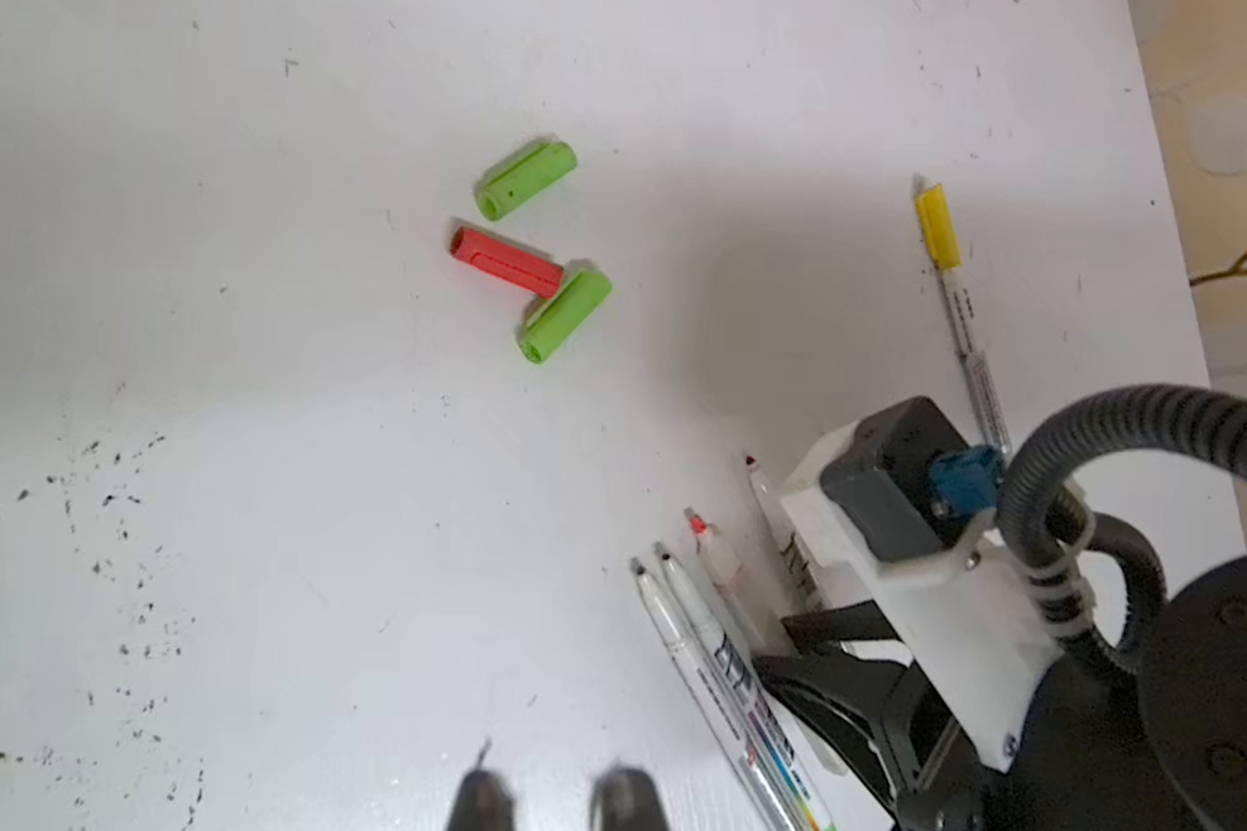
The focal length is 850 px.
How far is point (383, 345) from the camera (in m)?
0.265
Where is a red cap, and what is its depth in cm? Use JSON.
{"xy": [507, 259], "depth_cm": 28.7}
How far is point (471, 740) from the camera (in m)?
0.259
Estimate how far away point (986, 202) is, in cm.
47.6
